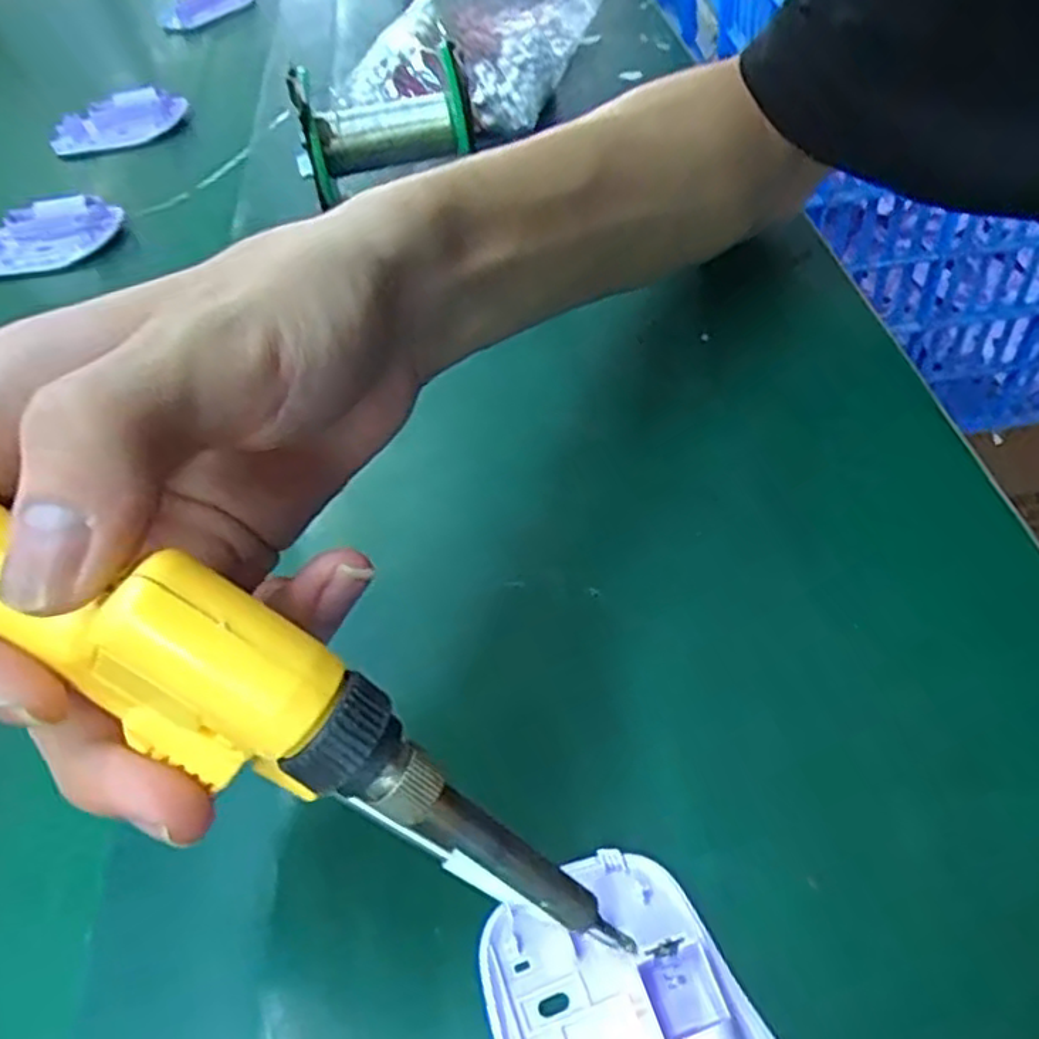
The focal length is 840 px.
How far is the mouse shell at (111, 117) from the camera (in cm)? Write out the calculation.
Edge pixels: (51, 138), (188, 107)
Physical size ≈ 10.0 cm
Size in pixels = √((188 - 51)² + (138 - 107)²) = 140 px
Distance from the camera = focal length · physical size / size in pixels = 840 · 10.0 / 140 = 60.0 cm
